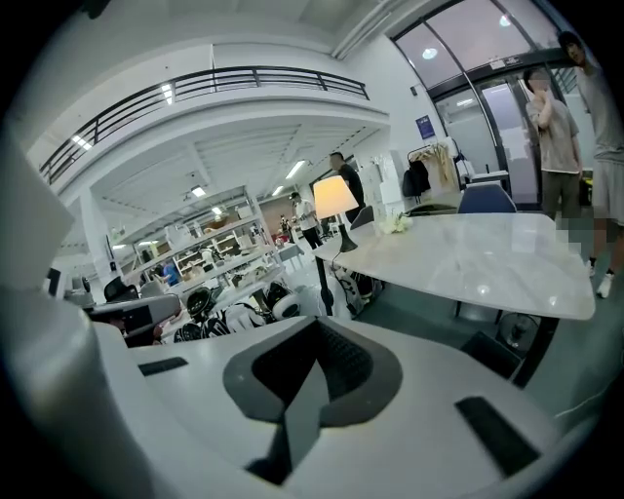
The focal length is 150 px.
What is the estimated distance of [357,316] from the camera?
47.07 inches

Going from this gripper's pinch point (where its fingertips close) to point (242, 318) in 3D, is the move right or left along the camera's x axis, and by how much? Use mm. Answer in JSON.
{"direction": "left", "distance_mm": 665}

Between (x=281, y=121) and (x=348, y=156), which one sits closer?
(x=281, y=121)

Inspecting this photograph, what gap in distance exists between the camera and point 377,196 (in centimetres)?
334.1

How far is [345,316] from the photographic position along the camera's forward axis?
112.3 cm

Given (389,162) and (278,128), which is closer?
(278,128)

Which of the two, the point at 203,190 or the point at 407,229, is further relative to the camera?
the point at 203,190

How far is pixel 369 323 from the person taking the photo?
3.513 feet

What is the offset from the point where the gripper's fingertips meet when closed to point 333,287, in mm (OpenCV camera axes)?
(143, 305, 1047)

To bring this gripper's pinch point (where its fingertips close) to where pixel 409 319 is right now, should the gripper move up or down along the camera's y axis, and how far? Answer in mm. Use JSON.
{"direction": "down", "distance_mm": 524}

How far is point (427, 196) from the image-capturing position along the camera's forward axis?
8.661 feet

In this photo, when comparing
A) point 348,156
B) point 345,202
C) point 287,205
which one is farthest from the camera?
point 287,205

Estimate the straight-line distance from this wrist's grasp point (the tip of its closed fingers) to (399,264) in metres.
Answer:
0.437

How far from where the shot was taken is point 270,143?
2.613 metres

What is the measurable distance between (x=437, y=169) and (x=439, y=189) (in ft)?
1.364

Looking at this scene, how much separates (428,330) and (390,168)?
319.9cm

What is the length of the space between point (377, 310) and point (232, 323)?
1291 millimetres

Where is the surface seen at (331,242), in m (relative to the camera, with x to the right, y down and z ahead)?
(0.098, -0.010, 1.022)

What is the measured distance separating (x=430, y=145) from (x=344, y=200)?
299.9cm

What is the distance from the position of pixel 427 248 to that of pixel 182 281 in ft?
8.185

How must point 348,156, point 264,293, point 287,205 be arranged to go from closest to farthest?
point 264,293
point 348,156
point 287,205

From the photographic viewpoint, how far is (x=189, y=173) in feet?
7.397

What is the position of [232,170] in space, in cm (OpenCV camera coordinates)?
(-198.7, -173.2, 297.6)

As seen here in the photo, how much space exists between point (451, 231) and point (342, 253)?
0.510 metres

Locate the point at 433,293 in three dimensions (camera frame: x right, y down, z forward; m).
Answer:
(0.267, 0.116, 0.277)

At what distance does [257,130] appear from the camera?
6.605ft

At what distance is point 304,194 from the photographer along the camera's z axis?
5653mm
